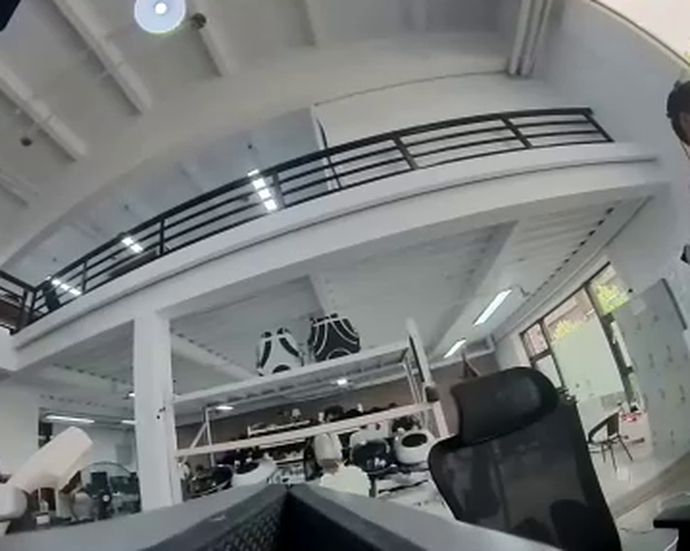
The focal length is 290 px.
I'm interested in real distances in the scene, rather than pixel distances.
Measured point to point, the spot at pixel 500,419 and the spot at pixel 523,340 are 18.7 feet apart.
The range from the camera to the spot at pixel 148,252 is 9.1 feet.
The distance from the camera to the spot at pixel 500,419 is 2.3 feet.
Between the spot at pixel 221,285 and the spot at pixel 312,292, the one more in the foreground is the spot at pixel 221,285.
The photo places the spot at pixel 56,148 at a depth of 11.8 feet.
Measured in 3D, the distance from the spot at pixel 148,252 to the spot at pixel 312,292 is 6.2 feet.
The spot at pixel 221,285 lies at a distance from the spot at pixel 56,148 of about 16.2 feet.
